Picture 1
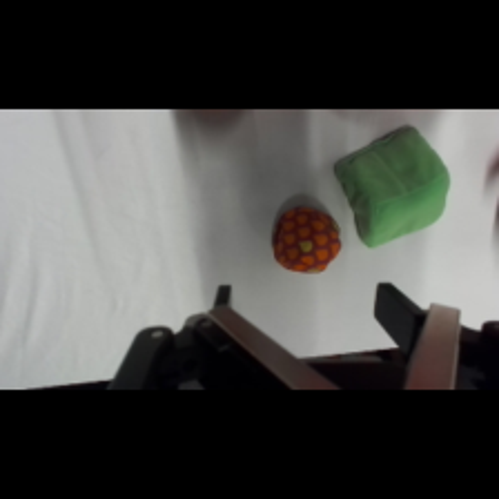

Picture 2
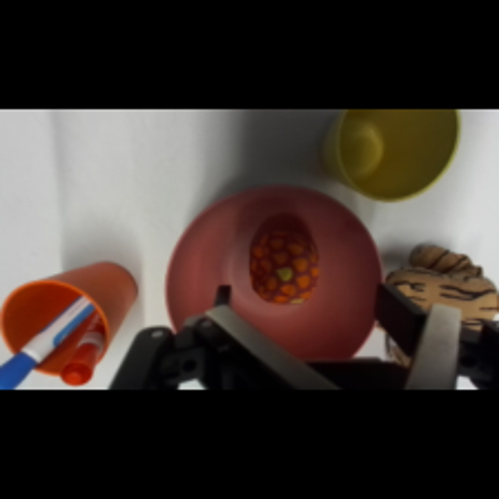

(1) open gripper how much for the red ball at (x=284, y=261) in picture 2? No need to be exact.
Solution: Around 2 inches
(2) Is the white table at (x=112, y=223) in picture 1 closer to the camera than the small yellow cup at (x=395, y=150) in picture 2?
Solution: No
